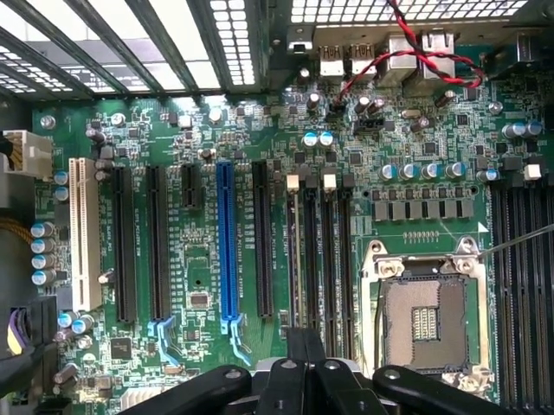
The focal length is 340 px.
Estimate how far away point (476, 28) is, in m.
0.176
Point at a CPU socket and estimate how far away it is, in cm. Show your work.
Location: (425, 316)
Edges: (360, 306), (487, 305)
Apparent size = sqrt((487 - 360)^2 + (306 - 305)^2) = 127 px
Actual size: about 7.8 cm
Depth = focal length * actual size / apparent size = 340 * 7.8 / 127 = 20.9 cm
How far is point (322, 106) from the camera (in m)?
0.206
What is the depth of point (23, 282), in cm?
19.6
